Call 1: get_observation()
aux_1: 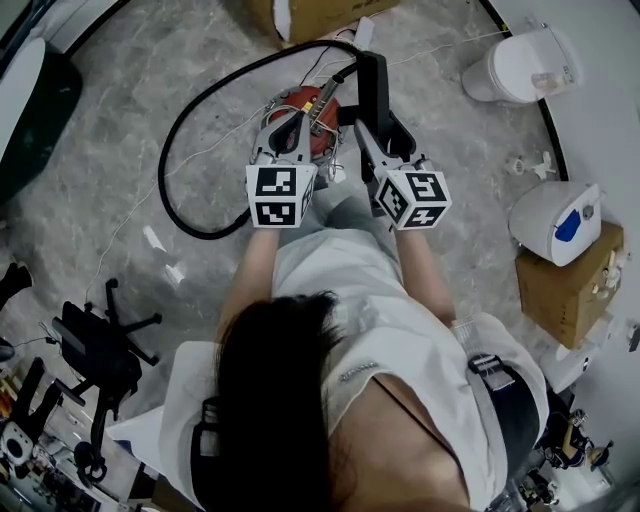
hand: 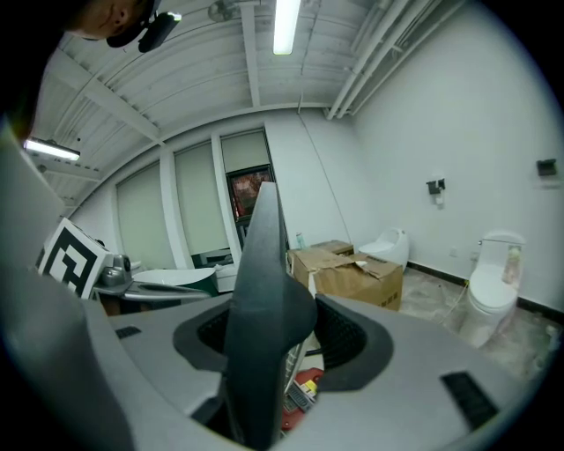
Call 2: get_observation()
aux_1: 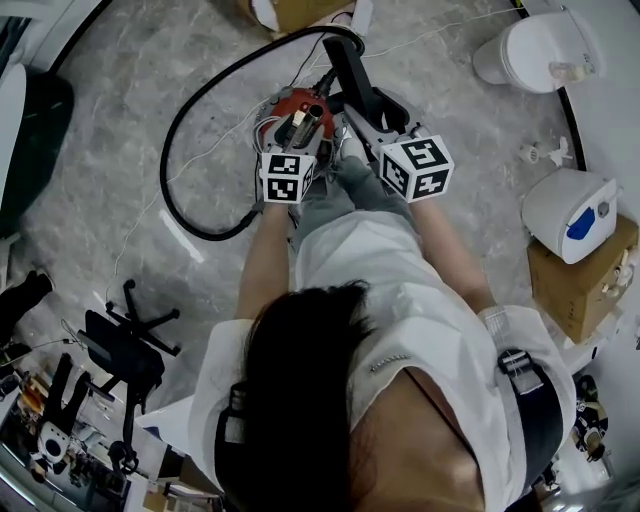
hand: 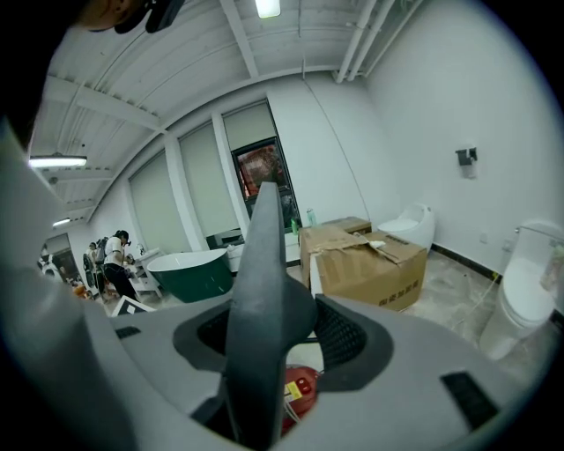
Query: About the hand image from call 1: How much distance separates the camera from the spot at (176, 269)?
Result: I'd estimate 5.4 feet.
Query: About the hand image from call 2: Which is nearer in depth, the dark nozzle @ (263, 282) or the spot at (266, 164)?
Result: The dark nozzle @ (263, 282).
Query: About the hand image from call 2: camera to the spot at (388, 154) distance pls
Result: Roughly 4.6 feet from the viewpoint.
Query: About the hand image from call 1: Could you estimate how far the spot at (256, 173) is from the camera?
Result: Around 6.5 feet.
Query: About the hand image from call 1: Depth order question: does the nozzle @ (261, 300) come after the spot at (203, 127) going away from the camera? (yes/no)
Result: no
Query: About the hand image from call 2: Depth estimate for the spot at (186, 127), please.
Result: 5.0 feet or so.
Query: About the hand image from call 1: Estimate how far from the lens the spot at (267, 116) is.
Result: Estimated at 5.7 feet.
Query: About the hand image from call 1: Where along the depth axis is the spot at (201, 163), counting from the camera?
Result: It's roughly 5.9 feet from the lens.
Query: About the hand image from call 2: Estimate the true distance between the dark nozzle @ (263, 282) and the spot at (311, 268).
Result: Just about 2.0 feet.
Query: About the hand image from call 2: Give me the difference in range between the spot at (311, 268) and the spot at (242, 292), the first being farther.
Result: 1.9 feet, approximately.
